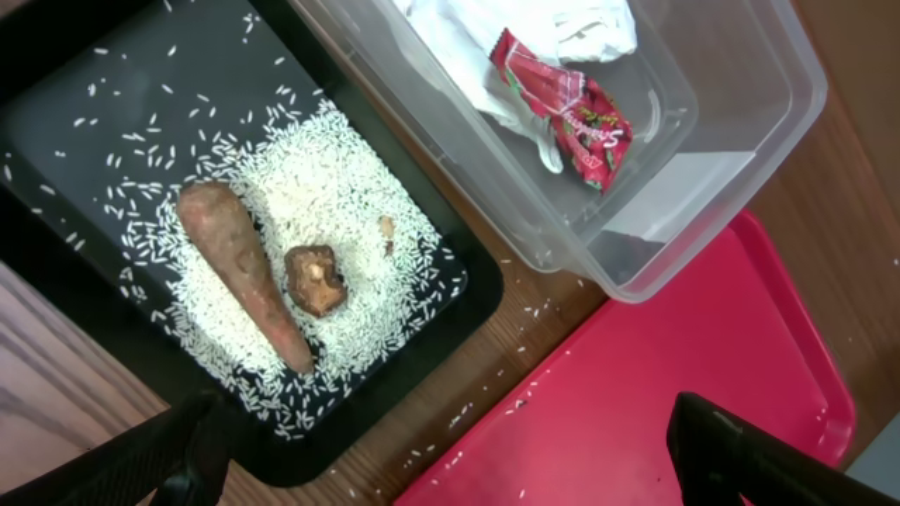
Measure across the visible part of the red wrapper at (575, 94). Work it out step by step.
Actual size ~ 3.7 cm
Edge pixels: (547, 117), (593, 80)
Size in the image = sqrt((593 - 547)**2 + (117 - 80)**2) = 59 px
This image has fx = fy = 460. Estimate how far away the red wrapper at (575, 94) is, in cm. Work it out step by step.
Depth = focal length * actual size / size in the image = 460 * 3.7 / 59 = 28.8 cm
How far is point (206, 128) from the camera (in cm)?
26.2
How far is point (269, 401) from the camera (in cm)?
29.0
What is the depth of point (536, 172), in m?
0.321
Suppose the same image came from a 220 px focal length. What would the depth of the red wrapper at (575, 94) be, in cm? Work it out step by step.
Depth = focal length * actual size / size in the image = 220 * 3.7 / 59 = 13.8 cm
